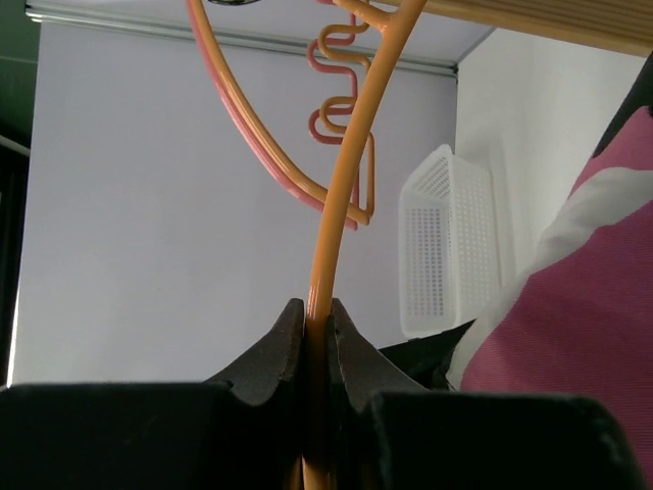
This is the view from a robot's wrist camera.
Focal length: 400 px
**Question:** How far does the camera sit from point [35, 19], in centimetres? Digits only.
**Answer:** 83.4

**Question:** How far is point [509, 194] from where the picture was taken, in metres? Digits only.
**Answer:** 0.699

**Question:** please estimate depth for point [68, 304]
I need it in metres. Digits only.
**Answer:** 0.848

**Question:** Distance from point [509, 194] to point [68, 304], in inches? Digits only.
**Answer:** 35.9

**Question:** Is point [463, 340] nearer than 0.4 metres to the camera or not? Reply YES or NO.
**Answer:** YES

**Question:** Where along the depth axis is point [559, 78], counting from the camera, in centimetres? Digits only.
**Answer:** 59.5

